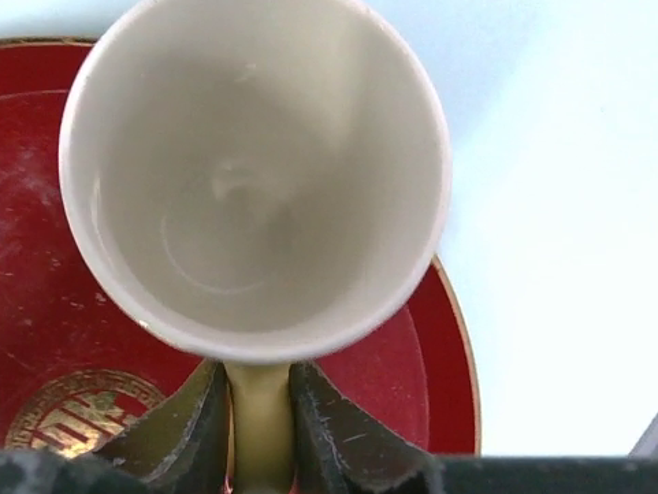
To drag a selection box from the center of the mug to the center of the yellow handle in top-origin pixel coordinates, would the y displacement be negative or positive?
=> positive
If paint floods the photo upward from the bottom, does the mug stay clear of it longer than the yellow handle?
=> yes
